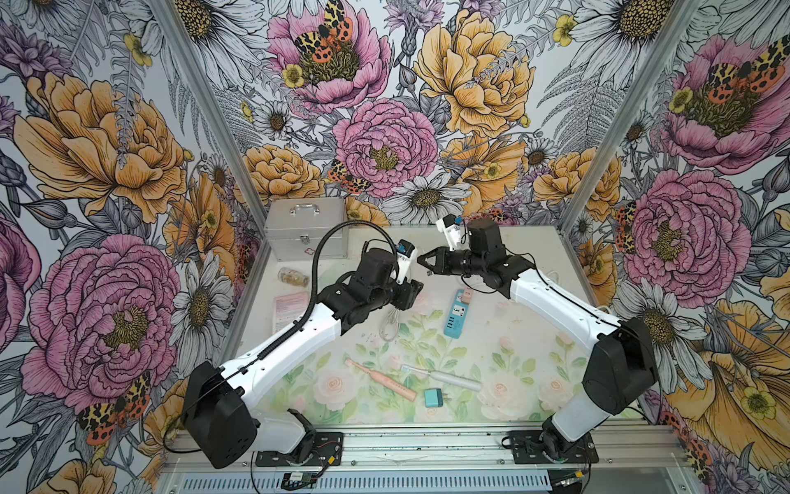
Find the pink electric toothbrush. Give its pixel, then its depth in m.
(403, 390), 0.826 m
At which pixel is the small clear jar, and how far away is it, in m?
(285, 275), 1.046 m
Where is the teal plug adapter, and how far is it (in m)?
(433, 397), 0.813 m
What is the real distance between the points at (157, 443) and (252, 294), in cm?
46.6
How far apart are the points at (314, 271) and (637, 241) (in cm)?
89.9
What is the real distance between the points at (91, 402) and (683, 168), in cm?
133.6
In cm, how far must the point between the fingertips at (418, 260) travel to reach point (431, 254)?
5.1
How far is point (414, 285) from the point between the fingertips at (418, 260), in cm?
12.4
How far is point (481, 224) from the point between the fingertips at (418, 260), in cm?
21.3
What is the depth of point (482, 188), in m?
1.139
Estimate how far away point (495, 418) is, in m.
0.804
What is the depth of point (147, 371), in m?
0.689
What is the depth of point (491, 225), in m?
0.642
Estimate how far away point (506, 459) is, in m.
0.749
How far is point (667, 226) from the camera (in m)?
0.794
